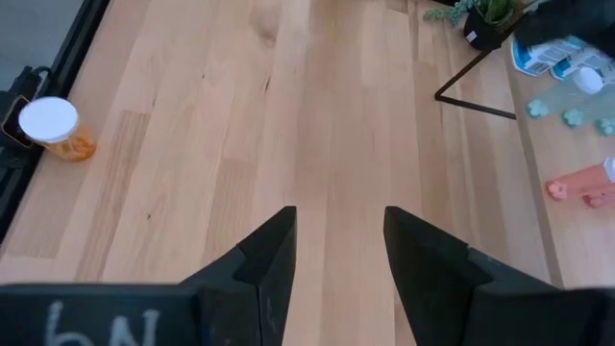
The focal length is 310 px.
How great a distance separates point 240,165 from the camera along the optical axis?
39.8 centimetres

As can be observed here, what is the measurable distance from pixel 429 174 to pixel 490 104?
0.215 metres

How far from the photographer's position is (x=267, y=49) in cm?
47.6

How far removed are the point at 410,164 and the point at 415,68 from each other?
0.189 m

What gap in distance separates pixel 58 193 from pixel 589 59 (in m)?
0.609

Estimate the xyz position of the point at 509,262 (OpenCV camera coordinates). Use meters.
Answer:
(0.295, 0.133, 0.449)

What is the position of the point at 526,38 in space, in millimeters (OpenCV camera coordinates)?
(164, -98, 230)

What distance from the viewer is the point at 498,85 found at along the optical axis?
0.584 metres

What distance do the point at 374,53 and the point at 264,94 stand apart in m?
0.215

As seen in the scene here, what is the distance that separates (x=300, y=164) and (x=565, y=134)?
314 millimetres

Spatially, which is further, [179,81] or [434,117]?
[434,117]

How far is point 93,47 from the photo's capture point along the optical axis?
406mm

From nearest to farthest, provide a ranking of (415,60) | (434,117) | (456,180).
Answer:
(456,180) < (434,117) < (415,60)

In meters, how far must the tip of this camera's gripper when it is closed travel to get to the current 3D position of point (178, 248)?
0.288

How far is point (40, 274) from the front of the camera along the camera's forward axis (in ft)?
1.003

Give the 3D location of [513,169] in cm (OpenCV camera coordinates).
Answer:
(34.6, -0.2, 51.7)

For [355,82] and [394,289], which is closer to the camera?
[394,289]

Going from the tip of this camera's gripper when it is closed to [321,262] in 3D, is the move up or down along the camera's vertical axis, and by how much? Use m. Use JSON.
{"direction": "down", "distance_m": 0.093}

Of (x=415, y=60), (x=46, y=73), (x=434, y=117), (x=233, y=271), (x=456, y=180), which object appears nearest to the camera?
(x=233, y=271)

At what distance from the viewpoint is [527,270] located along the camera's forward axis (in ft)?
1.480

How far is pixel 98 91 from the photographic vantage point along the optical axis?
386 millimetres

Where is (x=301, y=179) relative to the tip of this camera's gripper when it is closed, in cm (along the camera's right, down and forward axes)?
(-1.7, -0.8, 30.3)

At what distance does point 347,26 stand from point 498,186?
0.364 meters

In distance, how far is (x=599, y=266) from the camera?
29.8cm

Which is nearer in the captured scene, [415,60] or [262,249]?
[262,249]

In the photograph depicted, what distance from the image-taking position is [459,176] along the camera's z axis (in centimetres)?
48.3

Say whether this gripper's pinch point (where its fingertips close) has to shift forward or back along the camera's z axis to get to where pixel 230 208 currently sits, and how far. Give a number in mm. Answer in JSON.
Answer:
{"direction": "forward", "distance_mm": 266}
